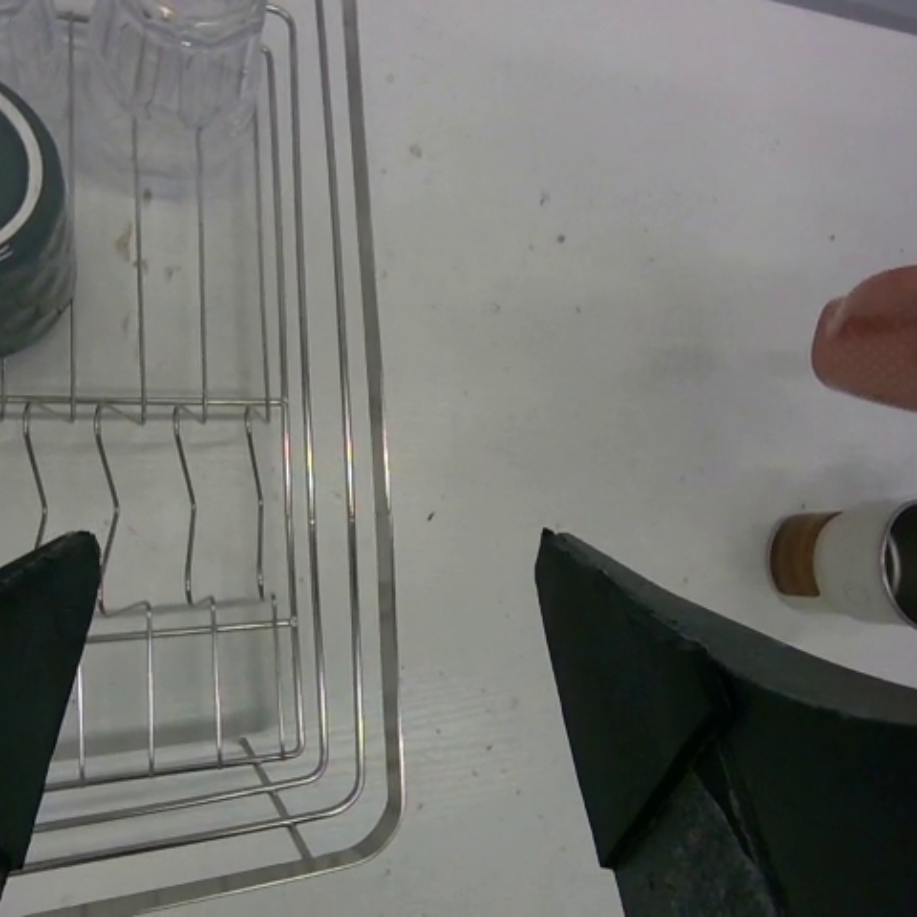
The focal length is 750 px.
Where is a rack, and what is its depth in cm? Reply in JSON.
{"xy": [193, 421], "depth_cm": 38.3}
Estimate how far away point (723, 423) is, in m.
0.501
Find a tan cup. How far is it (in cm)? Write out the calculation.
Pixel: (872, 562)
Opposite edges: (859, 507), (859, 618)
Size in pixels = 618 - 507 = 111 px
Real size ≈ 6.7 cm
Depth = focal length * real size / size in pixels = 750 * 6.7 / 111 = 45.3 cm
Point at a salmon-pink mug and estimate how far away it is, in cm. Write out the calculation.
Pixel: (881, 348)
Opposite edges: (881, 274), (881, 402)
Size in pixels = 402 - 274 = 128 px
Real size ≈ 6.5 cm
Depth = focal length * real size / size in pixels = 750 * 6.5 / 128 = 38.1 cm
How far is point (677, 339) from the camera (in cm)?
49.6
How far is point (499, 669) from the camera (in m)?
0.425
